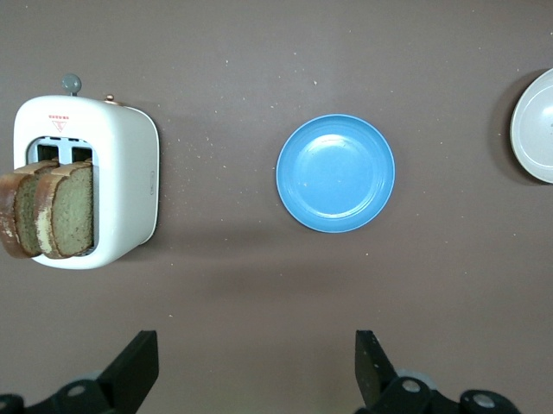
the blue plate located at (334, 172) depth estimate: 57.2 cm
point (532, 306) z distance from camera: 63.4 cm
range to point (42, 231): 35.8 cm
